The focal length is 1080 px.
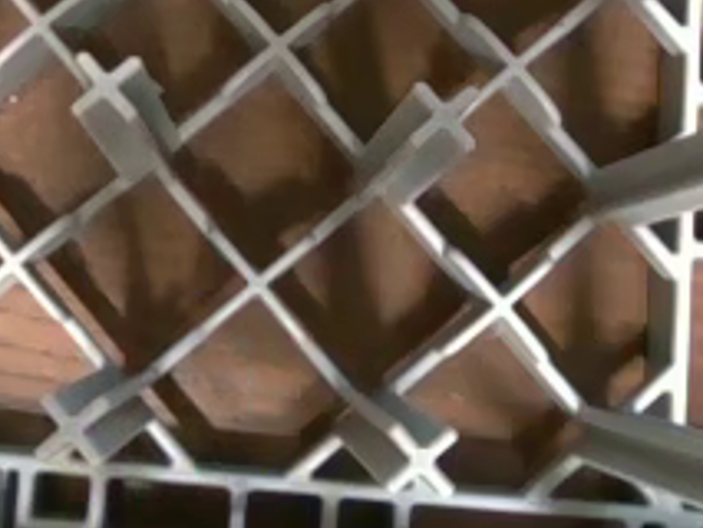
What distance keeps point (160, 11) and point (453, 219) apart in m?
0.087

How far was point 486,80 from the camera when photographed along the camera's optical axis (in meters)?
0.259

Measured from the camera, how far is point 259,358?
25.3cm

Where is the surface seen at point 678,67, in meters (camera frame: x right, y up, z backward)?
(0.077, 0.047, -0.260)

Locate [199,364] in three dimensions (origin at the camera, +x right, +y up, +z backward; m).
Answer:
(-0.036, -0.023, -0.252)

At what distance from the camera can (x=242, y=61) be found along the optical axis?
0.837 ft

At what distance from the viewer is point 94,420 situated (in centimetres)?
21.4

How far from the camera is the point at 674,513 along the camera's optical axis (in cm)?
25.1

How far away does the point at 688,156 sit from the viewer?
19.9 centimetres

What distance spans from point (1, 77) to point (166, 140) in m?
0.041

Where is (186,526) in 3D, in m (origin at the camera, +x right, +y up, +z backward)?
(-0.039, -0.061, -0.250)

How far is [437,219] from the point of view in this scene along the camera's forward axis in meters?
0.260

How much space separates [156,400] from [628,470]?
0.345 ft

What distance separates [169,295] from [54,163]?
0.138ft

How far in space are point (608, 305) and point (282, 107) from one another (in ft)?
0.300

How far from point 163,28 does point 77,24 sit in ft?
0.069

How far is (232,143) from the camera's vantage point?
0.254 meters

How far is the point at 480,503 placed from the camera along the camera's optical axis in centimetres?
24.6
